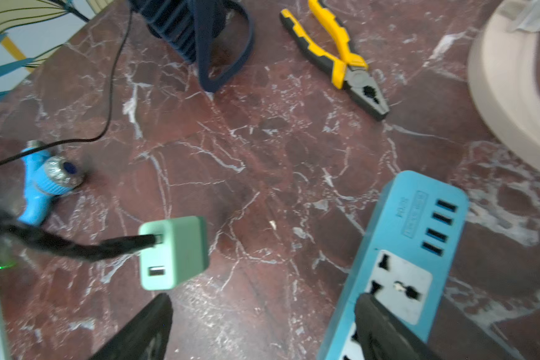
Operator: Suppose the green USB adapter at (174, 252) leans over sideways onto the light blue power strip at (406, 259). Which side of the green USB adapter at (174, 252) should be propped, right or left, camera's view? Format: JSON
Robot: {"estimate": "right"}
Operator: In a left-right flipped copy of this picture, which side would the green USB adapter at (174, 252) be on relative to the light blue power strip at (406, 259), left or right? Format: JSON
Robot: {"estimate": "right"}
